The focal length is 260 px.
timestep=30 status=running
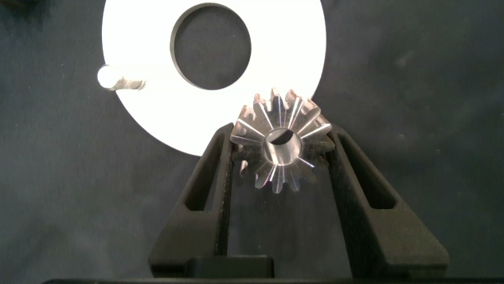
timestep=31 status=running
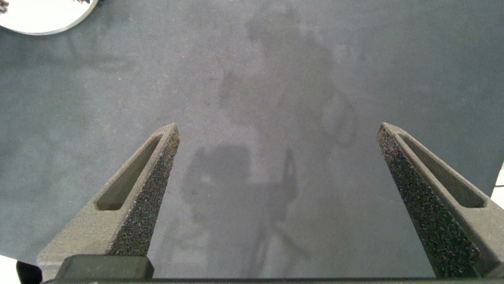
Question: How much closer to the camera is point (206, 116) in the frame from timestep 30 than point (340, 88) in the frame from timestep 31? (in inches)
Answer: 5.6

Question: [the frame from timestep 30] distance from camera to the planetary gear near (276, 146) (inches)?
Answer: 4.3

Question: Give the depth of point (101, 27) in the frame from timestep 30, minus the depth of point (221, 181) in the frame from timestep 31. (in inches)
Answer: -5.1

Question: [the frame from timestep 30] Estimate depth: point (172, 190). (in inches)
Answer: 7.5

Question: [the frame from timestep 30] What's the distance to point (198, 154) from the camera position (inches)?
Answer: 6.9

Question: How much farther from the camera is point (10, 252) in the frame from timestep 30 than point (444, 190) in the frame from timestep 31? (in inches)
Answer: 5.3

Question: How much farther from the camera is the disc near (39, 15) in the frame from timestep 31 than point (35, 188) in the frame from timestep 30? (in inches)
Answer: 2.8

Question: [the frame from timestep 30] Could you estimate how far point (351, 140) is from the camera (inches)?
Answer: 4.0

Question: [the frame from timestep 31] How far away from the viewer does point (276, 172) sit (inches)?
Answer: 11.9

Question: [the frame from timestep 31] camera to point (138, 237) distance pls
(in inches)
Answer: 3.3

